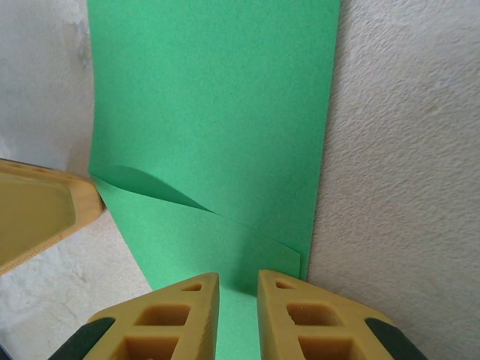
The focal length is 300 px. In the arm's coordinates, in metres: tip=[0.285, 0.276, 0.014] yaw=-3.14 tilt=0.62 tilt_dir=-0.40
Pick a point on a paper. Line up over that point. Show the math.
Paper: at (217, 112)
Going straight down, the gripper lands at: (246, 279)
Offset right in the image ≈ -0.010 m
Offset up in the image ≈ 0.053 m
Image right, in the arm's axes = (cos(yaw), sin(yaw)) = (cos(-3.14), sin(-3.14)) = (-1.000, -0.002)
Image up, in the arm's axes = (-sin(yaw), cos(yaw)) = (0.002, -1.000)
Move = offset right · image right + offset up · image up = -0.010 · (-1.000, -0.002) + 0.053 · (0.002, -1.000) = (0.010, -0.053) m
Target = tip + move = (0.285, 0.276) + (0.010, -0.053) = (0.295, 0.223) m
Length of the move = √(0.010² + (-0.053)²) = 0.054 m
Lined up before moving (within 0.02 m)? 0.054 ≥ 0.02, so no
